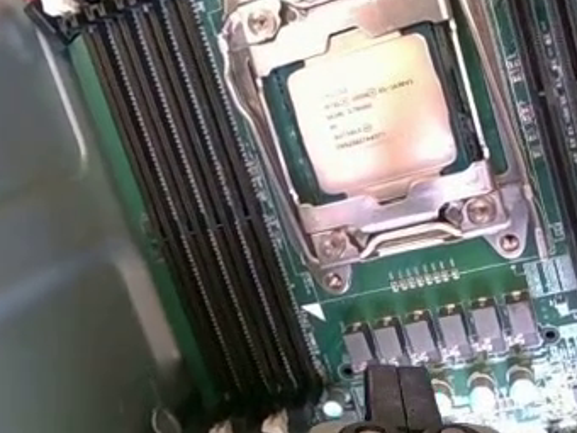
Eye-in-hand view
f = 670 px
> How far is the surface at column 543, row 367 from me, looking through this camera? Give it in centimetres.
Roughly 20.4 cm from the viewpoint.
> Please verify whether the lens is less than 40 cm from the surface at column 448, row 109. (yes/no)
yes
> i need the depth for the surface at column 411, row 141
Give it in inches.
Close to 7.4 in.
